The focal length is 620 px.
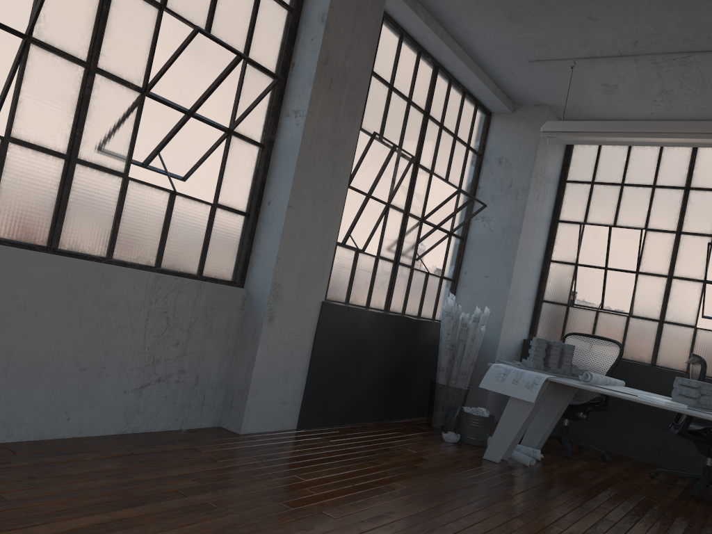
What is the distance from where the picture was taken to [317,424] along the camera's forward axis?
4.42 metres

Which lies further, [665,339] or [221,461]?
[665,339]

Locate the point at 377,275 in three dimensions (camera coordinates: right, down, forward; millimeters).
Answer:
(187, -73, 5266)

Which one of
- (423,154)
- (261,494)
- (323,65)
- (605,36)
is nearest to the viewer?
(261,494)

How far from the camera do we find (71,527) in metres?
2.13

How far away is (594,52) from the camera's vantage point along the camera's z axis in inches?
193

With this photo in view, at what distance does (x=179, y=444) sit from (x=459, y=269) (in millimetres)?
3861

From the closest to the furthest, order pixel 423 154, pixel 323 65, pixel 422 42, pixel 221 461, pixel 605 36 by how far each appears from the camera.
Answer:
pixel 221 461 < pixel 323 65 < pixel 605 36 < pixel 422 42 < pixel 423 154

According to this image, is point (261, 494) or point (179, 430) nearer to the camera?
point (261, 494)

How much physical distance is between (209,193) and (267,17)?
1442 cm

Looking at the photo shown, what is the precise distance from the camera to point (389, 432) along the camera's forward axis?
4.77 metres

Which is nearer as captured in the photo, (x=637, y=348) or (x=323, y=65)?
(x=323, y=65)

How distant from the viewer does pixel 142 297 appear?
3.30 meters

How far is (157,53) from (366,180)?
1299cm

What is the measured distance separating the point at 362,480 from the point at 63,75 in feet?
8.28

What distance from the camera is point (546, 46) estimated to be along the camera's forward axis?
4.97 metres

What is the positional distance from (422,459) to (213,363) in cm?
153

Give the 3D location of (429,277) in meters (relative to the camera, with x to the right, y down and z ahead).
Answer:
(0.72, -0.07, 6.01)

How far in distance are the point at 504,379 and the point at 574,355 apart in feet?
5.99

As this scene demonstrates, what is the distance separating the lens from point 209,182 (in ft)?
58.0

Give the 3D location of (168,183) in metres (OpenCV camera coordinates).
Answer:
(-5.03, -2.69, 16.56)

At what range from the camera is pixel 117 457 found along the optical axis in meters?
2.94

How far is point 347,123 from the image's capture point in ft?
13.8
